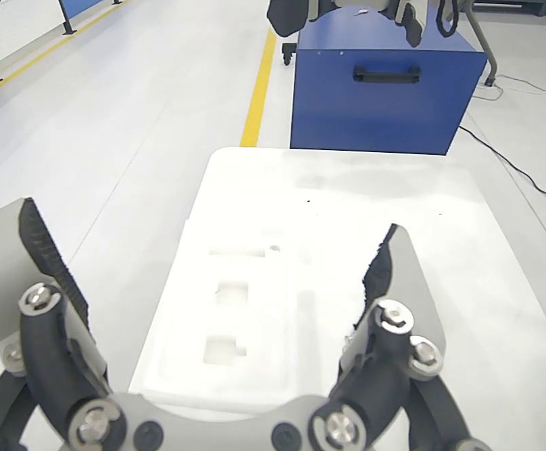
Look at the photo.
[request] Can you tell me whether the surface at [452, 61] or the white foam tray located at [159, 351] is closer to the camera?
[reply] The white foam tray located at [159, 351] is closer.
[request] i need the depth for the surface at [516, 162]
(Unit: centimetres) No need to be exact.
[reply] 185 centimetres from the camera.
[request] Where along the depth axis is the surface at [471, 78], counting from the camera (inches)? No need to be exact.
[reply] 30 inches or so.
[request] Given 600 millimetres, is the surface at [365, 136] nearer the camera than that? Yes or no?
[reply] no
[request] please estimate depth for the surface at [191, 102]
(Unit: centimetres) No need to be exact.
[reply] It's about 222 centimetres away.
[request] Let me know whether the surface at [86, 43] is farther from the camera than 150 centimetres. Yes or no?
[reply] yes
